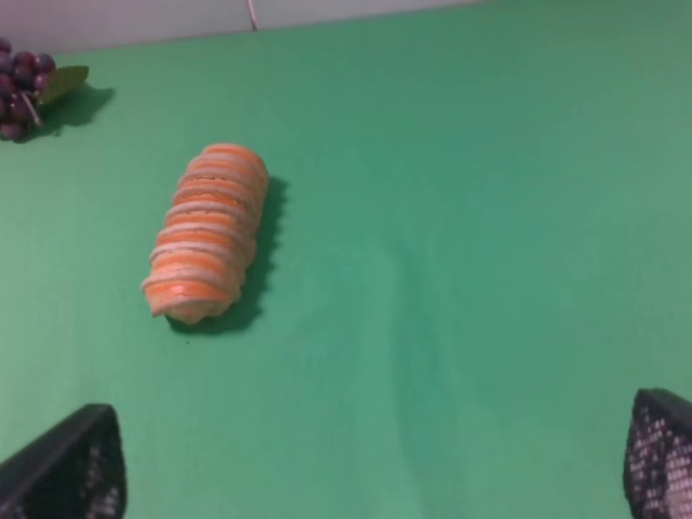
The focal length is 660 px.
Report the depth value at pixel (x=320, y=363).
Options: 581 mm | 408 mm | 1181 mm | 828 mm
408 mm
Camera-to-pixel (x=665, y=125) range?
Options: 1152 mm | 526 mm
526 mm
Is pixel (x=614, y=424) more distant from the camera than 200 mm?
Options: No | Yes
Yes
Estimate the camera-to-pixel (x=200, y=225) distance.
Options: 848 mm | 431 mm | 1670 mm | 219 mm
431 mm
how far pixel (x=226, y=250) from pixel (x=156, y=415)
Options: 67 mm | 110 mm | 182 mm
110 mm
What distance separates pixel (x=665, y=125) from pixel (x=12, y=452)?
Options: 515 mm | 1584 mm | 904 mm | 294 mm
515 mm
